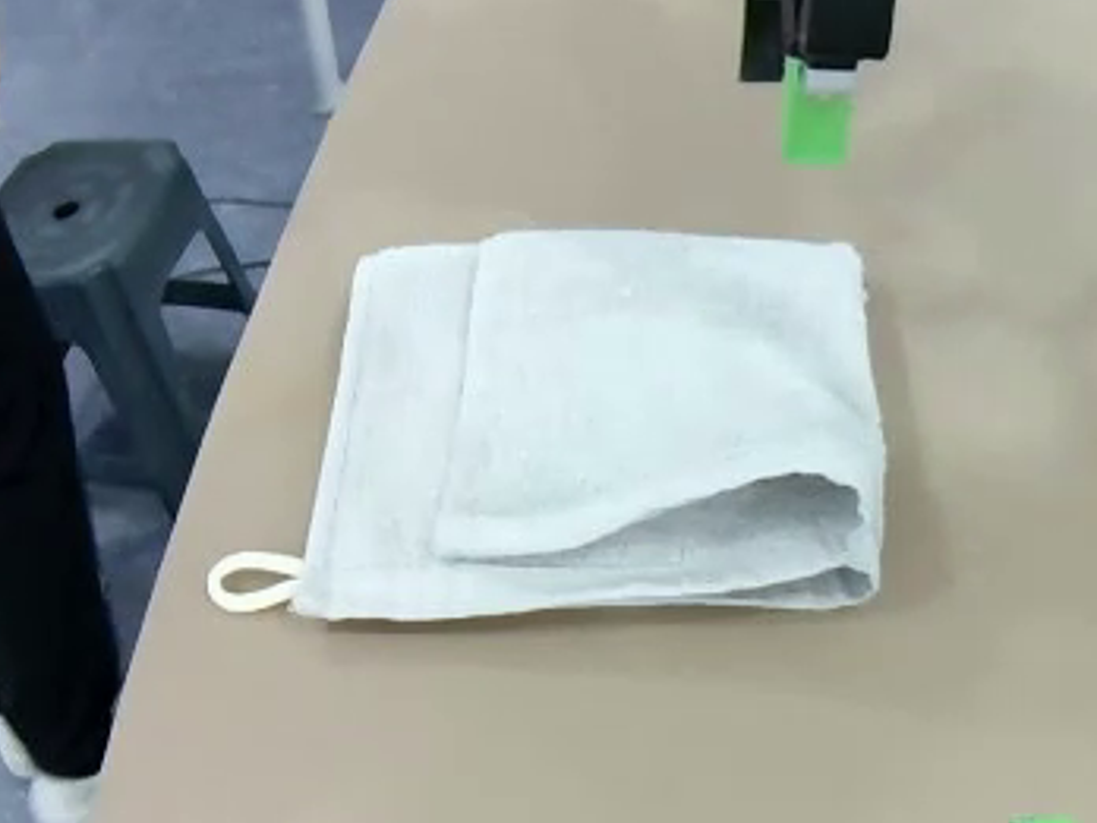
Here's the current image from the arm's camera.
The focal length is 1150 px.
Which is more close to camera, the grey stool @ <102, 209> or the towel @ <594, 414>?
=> The towel.
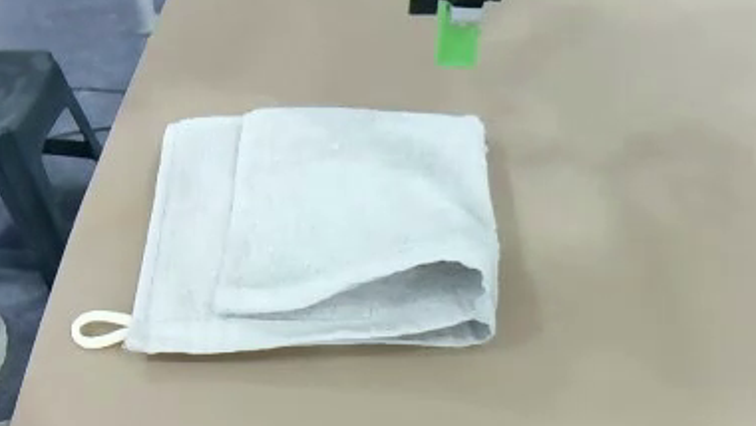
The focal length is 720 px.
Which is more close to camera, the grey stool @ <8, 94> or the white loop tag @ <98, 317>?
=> The white loop tag.
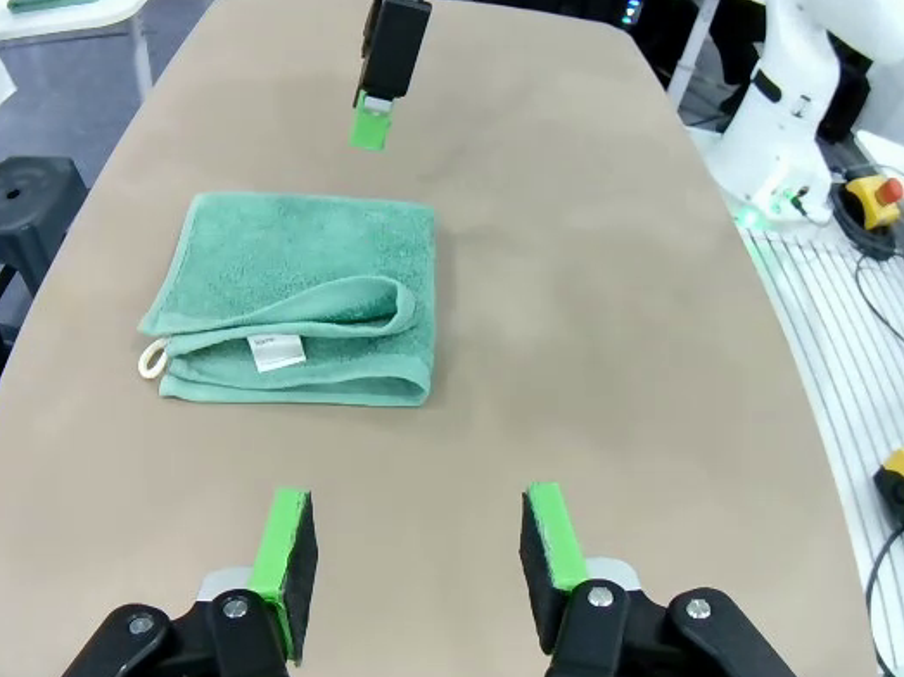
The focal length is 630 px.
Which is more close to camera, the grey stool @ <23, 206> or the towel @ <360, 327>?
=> The towel.
